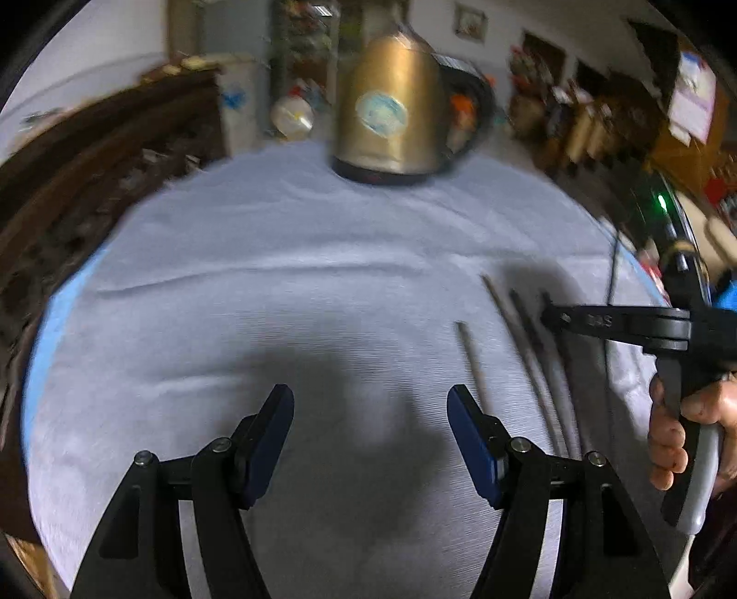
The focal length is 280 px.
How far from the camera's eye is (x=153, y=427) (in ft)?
0.408

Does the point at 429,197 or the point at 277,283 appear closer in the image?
the point at 277,283

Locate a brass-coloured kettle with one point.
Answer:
(392, 106)

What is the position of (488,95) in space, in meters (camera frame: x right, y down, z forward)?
(0.166, -0.304, 0.275)

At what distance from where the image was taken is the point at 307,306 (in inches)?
7.04

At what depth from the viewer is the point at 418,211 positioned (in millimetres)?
244

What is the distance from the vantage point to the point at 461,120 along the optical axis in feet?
1.032

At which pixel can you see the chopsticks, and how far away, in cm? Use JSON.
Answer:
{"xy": [472, 360], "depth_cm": 16.2}

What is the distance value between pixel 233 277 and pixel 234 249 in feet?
0.105

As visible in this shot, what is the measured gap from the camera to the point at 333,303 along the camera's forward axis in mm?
181

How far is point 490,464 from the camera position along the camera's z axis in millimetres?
65

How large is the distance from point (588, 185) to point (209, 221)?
59.4 cm

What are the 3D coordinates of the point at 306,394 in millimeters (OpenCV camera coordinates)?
(-33, 42, 147)

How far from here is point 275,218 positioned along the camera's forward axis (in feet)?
0.756

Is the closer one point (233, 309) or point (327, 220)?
point (233, 309)

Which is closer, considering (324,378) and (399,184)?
(324,378)

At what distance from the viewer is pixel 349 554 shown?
3.93 inches

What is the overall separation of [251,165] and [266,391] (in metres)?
0.288

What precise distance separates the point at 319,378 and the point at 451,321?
3.53 inches
